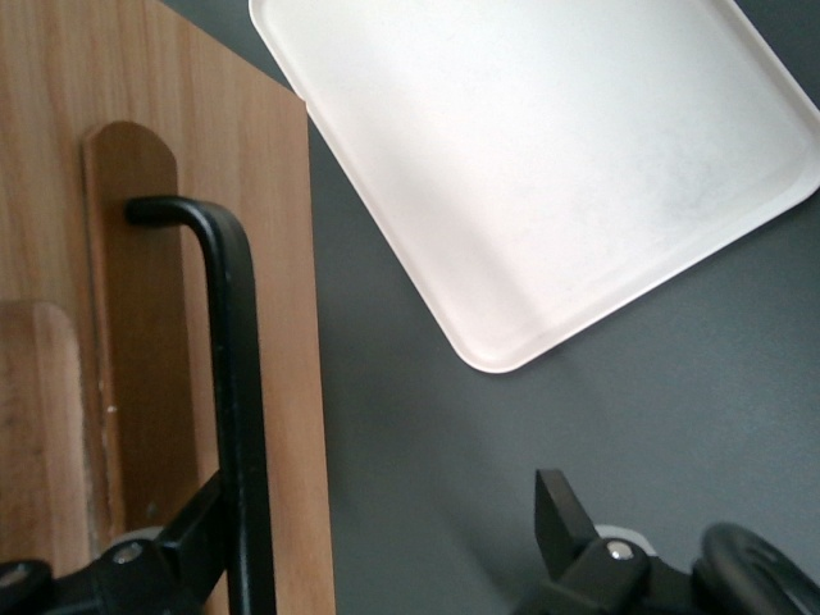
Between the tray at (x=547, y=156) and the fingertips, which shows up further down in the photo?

The fingertips.

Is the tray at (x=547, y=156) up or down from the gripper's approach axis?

Up.

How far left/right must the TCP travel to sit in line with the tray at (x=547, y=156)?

Right: 10.3 cm.

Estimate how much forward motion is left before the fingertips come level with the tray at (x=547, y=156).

21.8 cm.

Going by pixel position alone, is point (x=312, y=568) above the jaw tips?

No.

